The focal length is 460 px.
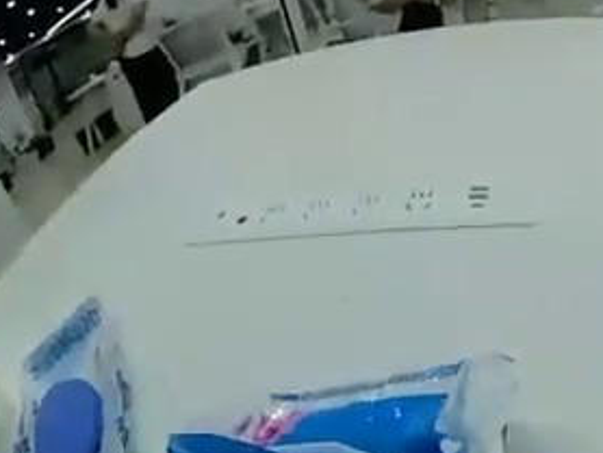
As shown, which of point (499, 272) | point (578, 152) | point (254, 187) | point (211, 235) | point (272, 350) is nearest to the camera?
point (499, 272)

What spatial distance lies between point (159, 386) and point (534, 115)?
0.378 metres

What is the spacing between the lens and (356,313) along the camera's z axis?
0.254m

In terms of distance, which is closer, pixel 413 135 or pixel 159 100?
pixel 413 135

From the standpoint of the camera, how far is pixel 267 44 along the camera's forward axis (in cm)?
314.0

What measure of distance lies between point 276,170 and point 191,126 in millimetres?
352

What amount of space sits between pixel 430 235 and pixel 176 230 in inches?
10.09

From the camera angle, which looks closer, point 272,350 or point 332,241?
point 272,350

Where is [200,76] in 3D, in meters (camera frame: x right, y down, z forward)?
(-0.689, -0.931, 2.771)

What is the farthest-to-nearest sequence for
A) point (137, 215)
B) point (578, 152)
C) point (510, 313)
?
point (137, 215), point (578, 152), point (510, 313)

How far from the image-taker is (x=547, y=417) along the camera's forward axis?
15.7cm

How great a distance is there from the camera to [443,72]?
54.5cm

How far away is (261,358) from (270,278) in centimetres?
7.0

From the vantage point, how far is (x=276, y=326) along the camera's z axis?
272 millimetres

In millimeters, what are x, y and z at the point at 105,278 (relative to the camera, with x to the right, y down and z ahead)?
(-201, 43, 429)

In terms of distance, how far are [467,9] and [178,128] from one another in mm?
2204

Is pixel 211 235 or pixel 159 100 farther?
pixel 159 100

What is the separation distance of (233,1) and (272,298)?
9.625 feet

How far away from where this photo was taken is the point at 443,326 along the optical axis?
0.222 metres

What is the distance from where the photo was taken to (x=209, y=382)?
25.8 cm

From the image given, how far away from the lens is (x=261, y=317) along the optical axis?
0.936 ft

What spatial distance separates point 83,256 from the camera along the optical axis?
50.4 centimetres

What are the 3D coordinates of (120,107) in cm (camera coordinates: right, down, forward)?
(-190.0, -119.7, 429.1)
